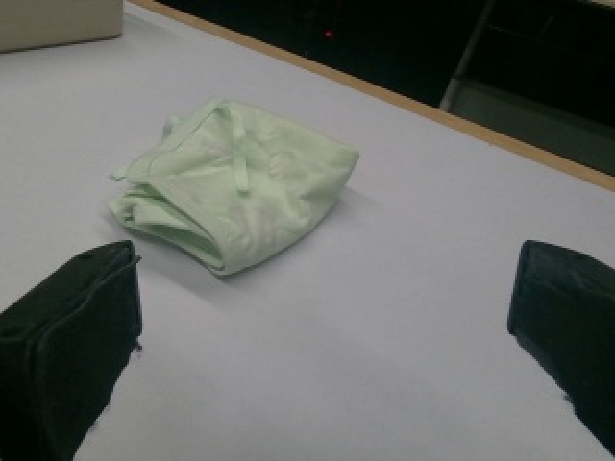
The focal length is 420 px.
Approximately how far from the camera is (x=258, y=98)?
1.229 ft

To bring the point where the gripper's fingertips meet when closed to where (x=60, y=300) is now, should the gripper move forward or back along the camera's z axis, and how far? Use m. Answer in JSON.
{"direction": "back", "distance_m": 0.049}

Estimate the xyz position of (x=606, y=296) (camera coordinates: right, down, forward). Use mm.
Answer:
(49, 11, 71)

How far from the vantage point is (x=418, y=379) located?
181mm

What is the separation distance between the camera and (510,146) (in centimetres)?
44.1

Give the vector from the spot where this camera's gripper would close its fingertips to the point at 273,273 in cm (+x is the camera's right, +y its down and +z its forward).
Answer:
(-2.1, 1.3, 9.8)

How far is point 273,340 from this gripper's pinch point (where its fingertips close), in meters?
0.080

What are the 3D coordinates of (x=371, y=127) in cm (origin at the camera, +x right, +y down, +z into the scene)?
(5.7, -9.2, 37.7)

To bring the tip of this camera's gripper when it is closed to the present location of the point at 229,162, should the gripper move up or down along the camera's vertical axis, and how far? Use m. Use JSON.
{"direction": "up", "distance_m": 0.048}

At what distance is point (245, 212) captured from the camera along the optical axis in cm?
20.8

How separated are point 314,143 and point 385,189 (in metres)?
0.071

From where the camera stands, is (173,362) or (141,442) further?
(173,362)

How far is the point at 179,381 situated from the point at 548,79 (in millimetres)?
1699

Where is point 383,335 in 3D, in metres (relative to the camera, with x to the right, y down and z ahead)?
(0.035, 0.049, 0.196)

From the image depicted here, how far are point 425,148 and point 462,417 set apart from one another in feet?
0.805

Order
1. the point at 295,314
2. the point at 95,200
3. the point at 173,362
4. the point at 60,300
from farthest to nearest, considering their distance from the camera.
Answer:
the point at 95,200
the point at 295,314
the point at 173,362
the point at 60,300

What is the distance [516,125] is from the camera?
5.248 ft

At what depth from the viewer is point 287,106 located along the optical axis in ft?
1.230

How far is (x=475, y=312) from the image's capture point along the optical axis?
0.220m

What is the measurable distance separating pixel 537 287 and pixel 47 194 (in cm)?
23.2

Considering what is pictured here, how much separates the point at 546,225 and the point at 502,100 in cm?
147.9

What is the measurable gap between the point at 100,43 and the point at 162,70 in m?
0.084

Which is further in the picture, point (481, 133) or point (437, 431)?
point (481, 133)

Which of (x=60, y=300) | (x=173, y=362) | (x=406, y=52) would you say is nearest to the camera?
(x=60, y=300)

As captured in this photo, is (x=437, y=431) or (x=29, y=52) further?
(x=29, y=52)

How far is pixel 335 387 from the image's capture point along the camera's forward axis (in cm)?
16.9

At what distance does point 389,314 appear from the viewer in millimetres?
206
